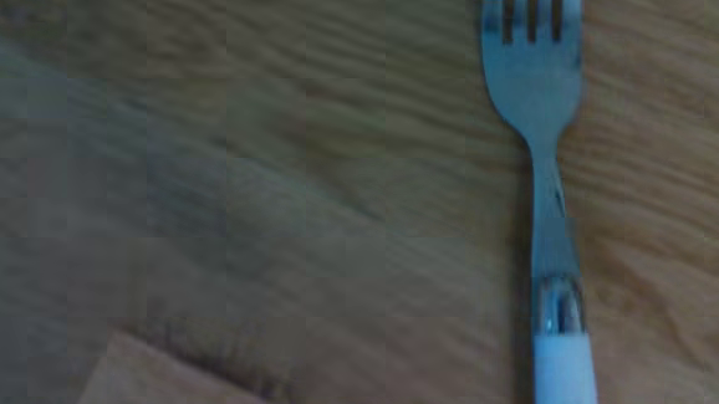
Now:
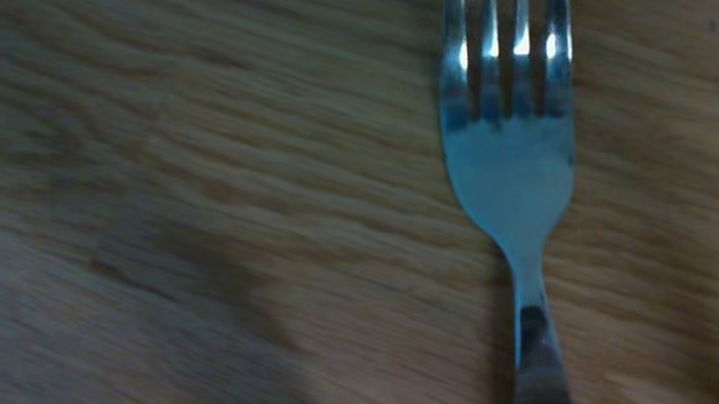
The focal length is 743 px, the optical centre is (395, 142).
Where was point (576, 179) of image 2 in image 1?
[582, 93]
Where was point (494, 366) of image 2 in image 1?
[517, 228]
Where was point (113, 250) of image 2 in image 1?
[229, 130]
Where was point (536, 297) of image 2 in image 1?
[551, 175]
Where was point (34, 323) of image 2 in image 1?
[166, 182]
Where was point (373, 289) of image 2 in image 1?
[427, 168]
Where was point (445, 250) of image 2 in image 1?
[482, 141]
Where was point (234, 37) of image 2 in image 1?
out of view
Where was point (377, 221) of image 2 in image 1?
[431, 118]
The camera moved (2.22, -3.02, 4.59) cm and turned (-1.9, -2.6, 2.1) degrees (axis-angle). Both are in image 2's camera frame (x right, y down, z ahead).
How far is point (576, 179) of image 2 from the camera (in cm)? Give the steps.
Match in image 1: (582, 93)
Lens distortion: small
Without the rotation = (582, 93) rotated by (1.9, 2.6, -2.1) degrees = (616, 60)
Shift in y = 60 − 179 = -119 px
Pixels from centre = 60 − 142 = -82 px
Depth = (focal length × move down − pixels from centre × move ahead) ÷ shift = (743 × (-3.02) − (-82) × 4.59) ÷ (-119) = (-2243.86 − (-376.38)) ÷ (-119) = -1867.48 ÷ (-119) = 15.7 cm
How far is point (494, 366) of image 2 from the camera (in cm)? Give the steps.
Match in image 1: (517, 228)
Lens distortion: small
Without the rotation = (517, 228) rotated by (1.9, 2.6, -2.1) degrees = (554, 199)
Shift in y = 199 − 366 = -167 px
Pixels from centre = 199 − 142 = 57 px
Depth = (focal length × move down − pixels from centre × move ahead) ÷ shift = (743 × (-3.02) − 57 × 4.59) ÷ (-167) = (-2243.86 − 261.63) ÷ (-167) = -2505.49 ÷ (-167) = 15.0 cm
